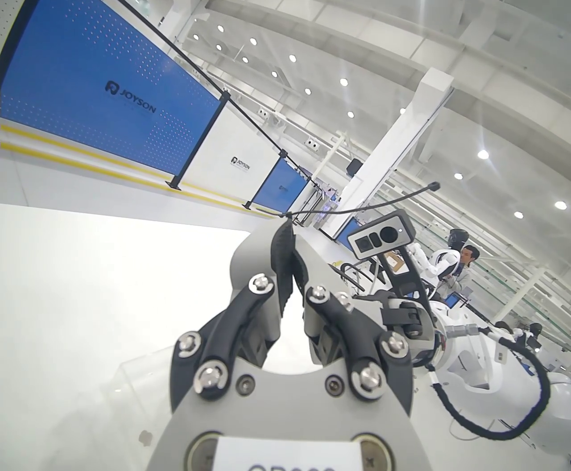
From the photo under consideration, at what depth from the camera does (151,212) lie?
5.645 ft

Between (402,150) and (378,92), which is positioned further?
(378,92)

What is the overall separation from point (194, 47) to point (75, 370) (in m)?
7.43

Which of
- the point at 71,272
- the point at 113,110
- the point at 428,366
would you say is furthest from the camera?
the point at 113,110

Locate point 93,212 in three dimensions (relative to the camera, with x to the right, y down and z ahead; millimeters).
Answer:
(-1232, -147, 1275)

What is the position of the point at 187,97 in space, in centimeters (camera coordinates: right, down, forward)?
(-90.7, -121.7, 182.5)

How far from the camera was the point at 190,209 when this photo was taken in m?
2.27

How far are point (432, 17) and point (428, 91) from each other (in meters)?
1.40

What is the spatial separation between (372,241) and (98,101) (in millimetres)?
2112

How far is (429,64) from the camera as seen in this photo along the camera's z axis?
3930mm

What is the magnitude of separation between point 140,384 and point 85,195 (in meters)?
1.72

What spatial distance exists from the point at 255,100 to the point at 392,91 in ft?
10.83

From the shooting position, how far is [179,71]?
5.375 feet

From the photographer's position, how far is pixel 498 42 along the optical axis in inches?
126.14

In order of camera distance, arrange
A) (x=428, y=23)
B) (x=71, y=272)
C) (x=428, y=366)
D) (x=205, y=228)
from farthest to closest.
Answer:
(x=428, y=23) → (x=205, y=228) → (x=71, y=272) → (x=428, y=366)

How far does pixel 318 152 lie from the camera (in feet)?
18.77

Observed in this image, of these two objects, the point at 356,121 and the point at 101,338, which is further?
the point at 356,121

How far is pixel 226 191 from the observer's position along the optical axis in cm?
310.8

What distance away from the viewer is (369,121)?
5445mm

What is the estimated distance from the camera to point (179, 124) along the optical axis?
1.95 m

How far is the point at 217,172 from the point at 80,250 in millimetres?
2688

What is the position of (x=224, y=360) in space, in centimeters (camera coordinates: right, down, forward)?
(-1.9, 3.6, 6.1)

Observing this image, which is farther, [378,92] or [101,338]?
[378,92]
